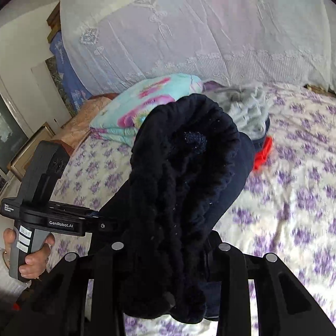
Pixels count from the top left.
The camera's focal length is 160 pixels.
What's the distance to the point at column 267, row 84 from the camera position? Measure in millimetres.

Maybe 482 mm.

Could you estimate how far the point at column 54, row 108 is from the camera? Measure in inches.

Depth: 54.2 in.

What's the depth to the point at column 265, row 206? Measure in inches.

12.1 in.

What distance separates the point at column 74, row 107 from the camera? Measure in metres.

I'd estimate 1.412 m.

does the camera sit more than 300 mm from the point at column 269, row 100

Yes

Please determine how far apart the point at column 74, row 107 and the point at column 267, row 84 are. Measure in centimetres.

Estimated: 169.7 cm.

